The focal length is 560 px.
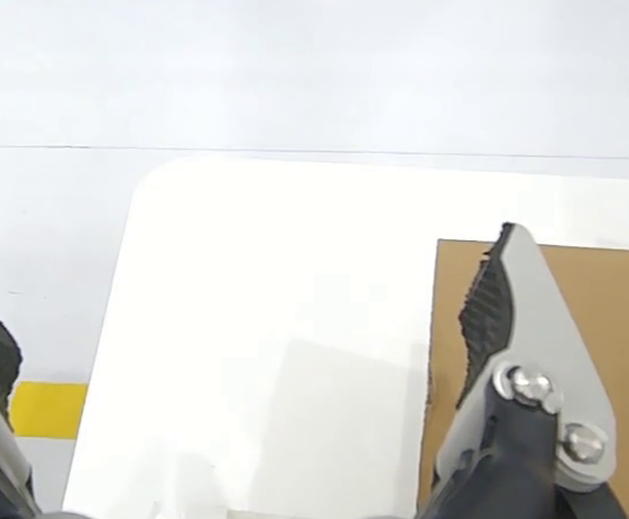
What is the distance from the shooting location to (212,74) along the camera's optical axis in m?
1.47

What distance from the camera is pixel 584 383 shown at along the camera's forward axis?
0.10 m

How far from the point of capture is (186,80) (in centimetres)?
145.2

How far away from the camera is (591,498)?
9.0 centimetres

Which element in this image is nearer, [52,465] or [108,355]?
[108,355]

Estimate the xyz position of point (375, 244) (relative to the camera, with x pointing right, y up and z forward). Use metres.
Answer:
(0.043, 0.011, 0.417)

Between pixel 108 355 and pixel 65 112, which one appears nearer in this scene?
pixel 108 355

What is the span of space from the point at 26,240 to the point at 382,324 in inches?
38.99

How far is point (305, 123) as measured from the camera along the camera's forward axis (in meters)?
1.41

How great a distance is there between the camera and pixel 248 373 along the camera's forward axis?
13.72 inches

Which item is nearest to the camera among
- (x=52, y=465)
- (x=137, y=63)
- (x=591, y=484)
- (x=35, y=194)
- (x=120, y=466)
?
(x=591, y=484)

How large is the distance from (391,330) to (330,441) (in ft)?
0.28

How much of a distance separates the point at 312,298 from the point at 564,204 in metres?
0.22

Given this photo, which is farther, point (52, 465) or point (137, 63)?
point (137, 63)

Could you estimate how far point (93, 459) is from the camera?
1.002 ft

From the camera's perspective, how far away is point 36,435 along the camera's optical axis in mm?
913

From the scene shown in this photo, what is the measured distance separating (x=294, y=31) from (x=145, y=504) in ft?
5.07

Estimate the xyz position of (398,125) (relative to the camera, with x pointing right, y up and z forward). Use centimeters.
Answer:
(21.1, 33.7, 143.1)

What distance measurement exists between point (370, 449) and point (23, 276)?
38.06 inches

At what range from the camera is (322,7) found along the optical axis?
169.4 cm

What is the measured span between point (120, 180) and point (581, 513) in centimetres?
126.8

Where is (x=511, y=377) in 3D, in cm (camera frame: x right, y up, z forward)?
(2.9, -1.8, 9.2)

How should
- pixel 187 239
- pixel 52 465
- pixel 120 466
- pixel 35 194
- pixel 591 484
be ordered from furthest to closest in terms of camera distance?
pixel 35 194
pixel 52 465
pixel 187 239
pixel 120 466
pixel 591 484
